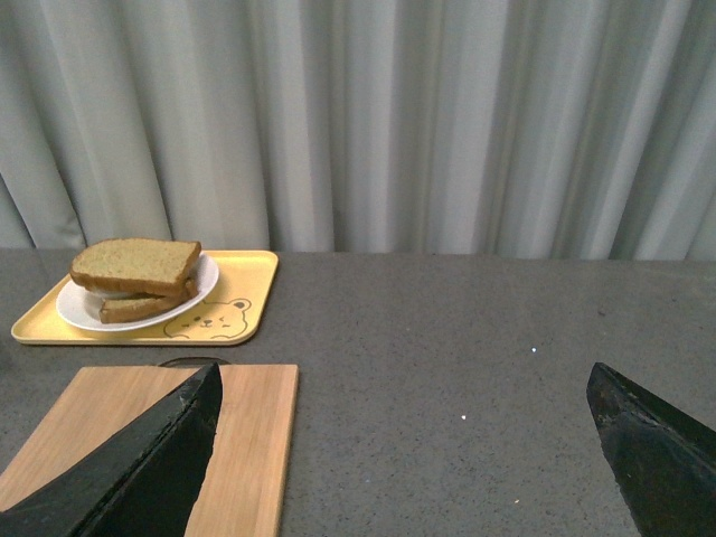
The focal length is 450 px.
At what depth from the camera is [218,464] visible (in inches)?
14.75

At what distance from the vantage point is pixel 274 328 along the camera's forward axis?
0.574 meters

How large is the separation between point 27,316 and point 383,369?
0.475m

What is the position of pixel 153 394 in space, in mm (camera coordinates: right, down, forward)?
(-213, 125, 460)

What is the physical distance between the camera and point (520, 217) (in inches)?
29.20

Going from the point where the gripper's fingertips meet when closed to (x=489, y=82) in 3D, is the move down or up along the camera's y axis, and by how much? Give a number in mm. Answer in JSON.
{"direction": "up", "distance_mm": 287}

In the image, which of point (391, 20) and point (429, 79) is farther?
point (429, 79)

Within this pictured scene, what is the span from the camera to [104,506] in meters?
0.062

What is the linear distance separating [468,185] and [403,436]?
1.375ft

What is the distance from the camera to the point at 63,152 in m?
0.684

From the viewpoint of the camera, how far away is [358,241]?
0.776 metres

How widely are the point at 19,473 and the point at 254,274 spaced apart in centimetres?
37.2

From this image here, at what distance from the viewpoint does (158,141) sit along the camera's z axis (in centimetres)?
67.4

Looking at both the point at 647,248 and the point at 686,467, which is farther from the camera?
the point at 647,248

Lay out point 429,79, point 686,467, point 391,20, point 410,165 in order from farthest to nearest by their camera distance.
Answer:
1. point 410,165
2. point 429,79
3. point 391,20
4. point 686,467

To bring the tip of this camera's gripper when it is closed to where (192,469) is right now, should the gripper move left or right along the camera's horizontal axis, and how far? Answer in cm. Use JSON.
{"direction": "left", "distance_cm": 4.0}

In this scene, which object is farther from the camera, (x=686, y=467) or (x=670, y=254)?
(x=670, y=254)

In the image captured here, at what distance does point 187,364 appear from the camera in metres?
0.512

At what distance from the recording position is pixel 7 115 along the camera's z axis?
62.9 centimetres

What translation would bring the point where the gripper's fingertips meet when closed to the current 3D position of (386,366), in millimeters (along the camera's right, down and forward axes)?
(24, 83, 408)

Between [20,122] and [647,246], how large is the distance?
98.4cm

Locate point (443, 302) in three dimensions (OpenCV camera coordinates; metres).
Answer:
(0.118, 0.040, 0.620)

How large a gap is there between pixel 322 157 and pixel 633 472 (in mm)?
649

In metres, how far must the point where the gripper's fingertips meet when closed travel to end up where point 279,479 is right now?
0.306

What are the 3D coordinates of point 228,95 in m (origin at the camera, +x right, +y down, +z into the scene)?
(-0.182, -0.250, 0.622)

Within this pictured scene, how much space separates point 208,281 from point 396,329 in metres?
0.259

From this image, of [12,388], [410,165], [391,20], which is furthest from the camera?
[410,165]
